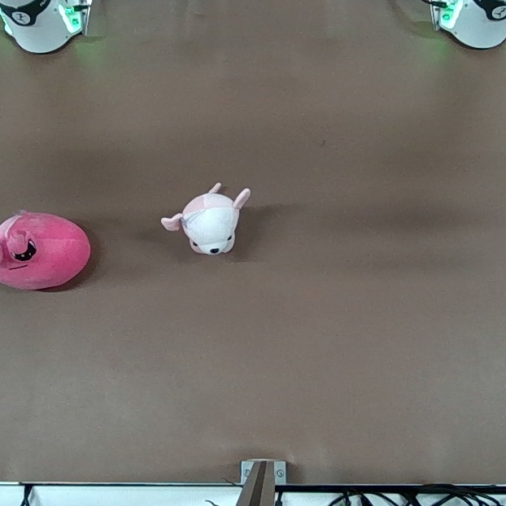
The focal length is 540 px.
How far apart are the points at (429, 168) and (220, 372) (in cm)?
61.7
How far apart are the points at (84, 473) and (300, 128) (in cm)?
81.4
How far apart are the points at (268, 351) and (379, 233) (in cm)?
33.3
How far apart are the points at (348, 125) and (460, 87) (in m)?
0.28
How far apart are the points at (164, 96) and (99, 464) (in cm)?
77.7
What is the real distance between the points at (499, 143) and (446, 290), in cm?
36.6
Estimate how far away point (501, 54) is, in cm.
126.8
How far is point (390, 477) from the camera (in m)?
0.95
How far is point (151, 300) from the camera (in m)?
1.08
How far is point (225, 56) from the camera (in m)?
1.27
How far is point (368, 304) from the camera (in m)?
1.06
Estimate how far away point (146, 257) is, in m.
1.11
